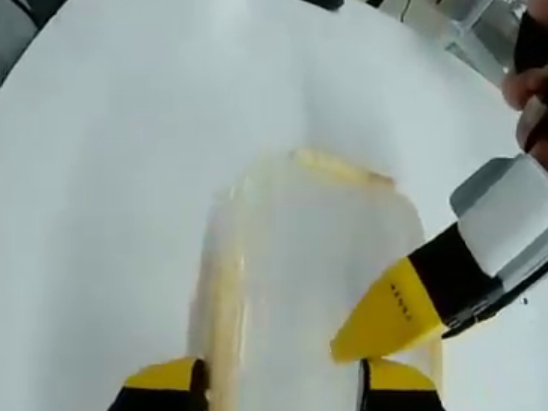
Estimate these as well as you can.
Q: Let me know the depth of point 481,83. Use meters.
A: 0.543 meters
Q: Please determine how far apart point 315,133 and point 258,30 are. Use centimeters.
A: 14.4 centimeters
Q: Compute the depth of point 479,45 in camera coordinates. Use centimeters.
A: 90.9 centimeters
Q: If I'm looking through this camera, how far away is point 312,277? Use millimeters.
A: 212 millimeters
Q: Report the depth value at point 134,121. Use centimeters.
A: 21.1 centimeters
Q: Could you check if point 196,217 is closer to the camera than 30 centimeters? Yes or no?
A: Yes
